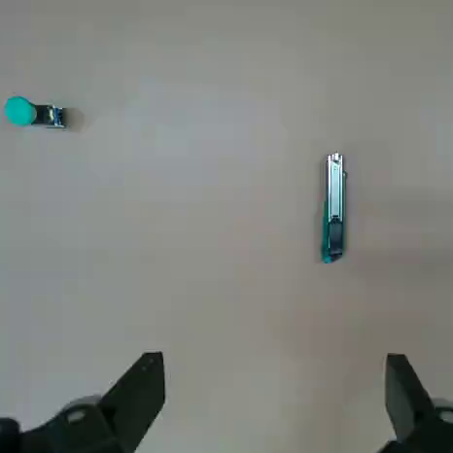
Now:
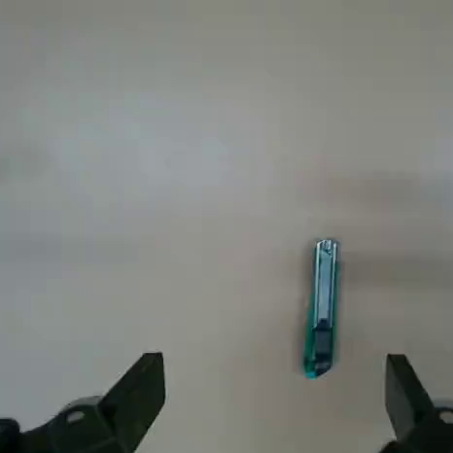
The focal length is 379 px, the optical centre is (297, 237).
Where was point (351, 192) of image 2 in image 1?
[352, 117]
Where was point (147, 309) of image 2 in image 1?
[202, 214]
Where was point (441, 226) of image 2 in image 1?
[422, 141]
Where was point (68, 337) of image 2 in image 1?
[144, 239]
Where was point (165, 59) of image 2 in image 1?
[211, 23]
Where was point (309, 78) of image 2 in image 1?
[318, 31]
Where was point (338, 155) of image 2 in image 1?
[342, 89]
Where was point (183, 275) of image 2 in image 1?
[229, 187]
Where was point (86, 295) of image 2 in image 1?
[156, 205]
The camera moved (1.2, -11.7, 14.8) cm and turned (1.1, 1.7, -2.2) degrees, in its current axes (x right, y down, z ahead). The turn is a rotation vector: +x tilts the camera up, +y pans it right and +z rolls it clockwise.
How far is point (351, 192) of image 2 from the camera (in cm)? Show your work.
Same point in image 1: (352, 117)
Lens distortion: small
Corrected for the turn = (352, 117) rotated by (-1.1, -1.7, 2.2) degrees = (345, 127)
Shift in y = 127 − 192 = -65 px
Pixels from centre = 127 − 237 = -110 px
Depth = (focal length × move down − pixels from centre × move ahead) ÷ shift = (379 × (-11.7) − (-110) × 14.8) ÷ (-65) = (-4434.3 − (-1628)) ÷ (-65) = -2806.3 ÷ (-65) = 43.2 cm
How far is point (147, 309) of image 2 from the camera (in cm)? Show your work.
Same point in image 1: (202, 214)
Lens distortion: small
Corrected for the turn = (202, 214) rotated by (-1.1, -1.7, 2.2) degrees = (191, 217)
Shift in y = 217 − 309 = -92 px
Pixels from centre = 217 − 237 = -20 px
Depth = (focal length × move down − pixels from centre × move ahead) ÷ shift = (379 × (-11.7) − (-20) × 14.8) ÷ (-92) = (-4434.3 − (-296)) ÷ (-92) = -4138.3 ÷ (-92) = 45.0 cm
